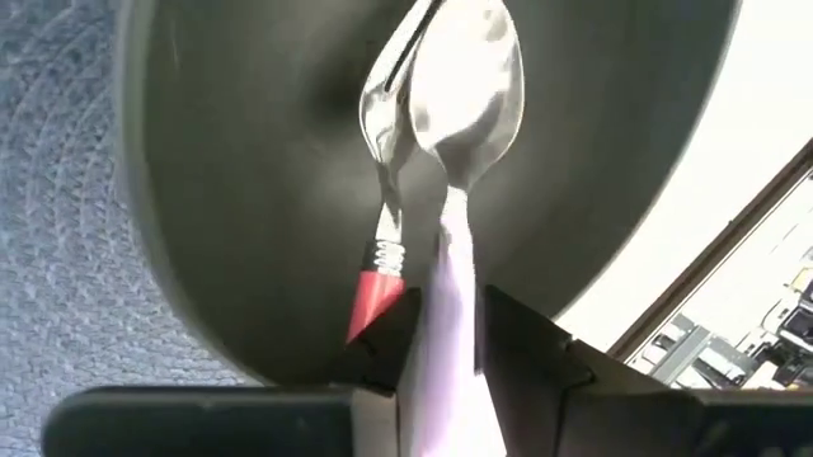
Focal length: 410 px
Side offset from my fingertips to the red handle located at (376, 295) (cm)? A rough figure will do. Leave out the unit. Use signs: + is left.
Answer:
2
